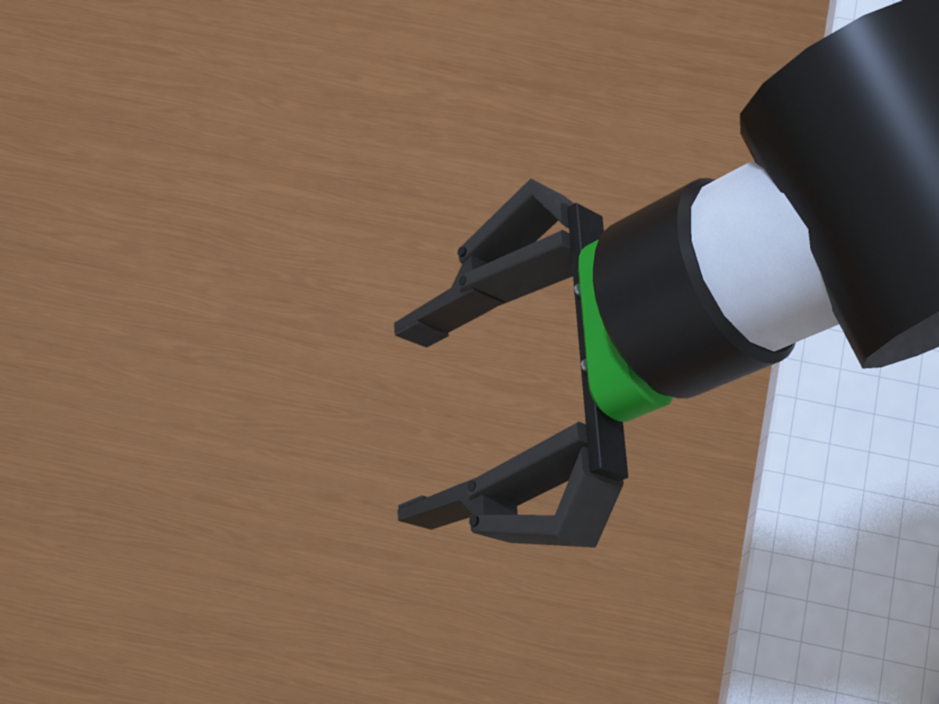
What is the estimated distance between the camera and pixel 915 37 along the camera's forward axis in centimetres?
42.7

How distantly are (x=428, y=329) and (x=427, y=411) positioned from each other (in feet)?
2.98

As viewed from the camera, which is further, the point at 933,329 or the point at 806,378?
the point at 806,378

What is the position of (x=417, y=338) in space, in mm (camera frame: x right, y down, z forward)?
(-24, -6, 636)

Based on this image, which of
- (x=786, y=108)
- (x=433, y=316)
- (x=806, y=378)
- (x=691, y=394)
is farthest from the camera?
(x=806, y=378)

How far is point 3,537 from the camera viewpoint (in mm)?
1495

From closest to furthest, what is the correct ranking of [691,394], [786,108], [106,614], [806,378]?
[786,108] → [691,394] → [806,378] → [106,614]

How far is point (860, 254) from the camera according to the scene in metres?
0.43

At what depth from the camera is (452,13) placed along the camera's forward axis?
1.67m

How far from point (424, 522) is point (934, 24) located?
0.30 metres

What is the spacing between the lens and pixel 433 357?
1550mm

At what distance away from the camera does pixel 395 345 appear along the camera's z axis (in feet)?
5.10

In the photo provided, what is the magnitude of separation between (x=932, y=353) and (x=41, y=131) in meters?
1.19

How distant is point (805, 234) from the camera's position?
45.1 centimetres

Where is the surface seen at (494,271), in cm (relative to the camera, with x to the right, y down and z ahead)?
(1.1, -3.5, 58.8)

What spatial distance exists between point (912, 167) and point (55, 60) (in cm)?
142.6

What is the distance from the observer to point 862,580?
733 millimetres

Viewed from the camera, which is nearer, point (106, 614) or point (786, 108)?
point (786, 108)

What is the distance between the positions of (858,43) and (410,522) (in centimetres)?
28.1

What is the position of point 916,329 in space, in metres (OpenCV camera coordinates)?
(0.141, -0.007, 0.429)

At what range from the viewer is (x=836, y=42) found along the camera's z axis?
431 mm

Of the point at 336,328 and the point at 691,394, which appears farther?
the point at 336,328

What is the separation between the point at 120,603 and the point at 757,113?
1178 mm
